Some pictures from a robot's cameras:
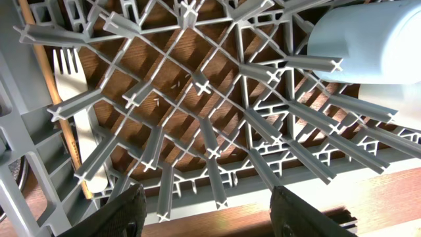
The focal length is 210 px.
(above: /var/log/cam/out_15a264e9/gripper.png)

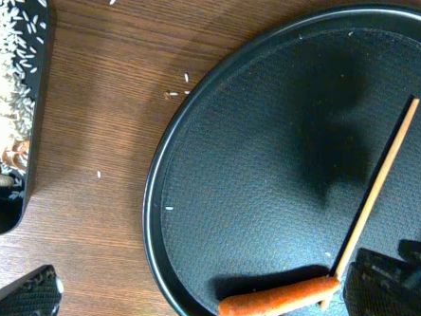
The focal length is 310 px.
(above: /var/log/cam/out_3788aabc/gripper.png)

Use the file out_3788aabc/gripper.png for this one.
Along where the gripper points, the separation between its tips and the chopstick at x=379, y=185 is 19.7 cm.
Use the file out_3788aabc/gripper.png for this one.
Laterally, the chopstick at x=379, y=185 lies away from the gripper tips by 17.4 cm to the right.
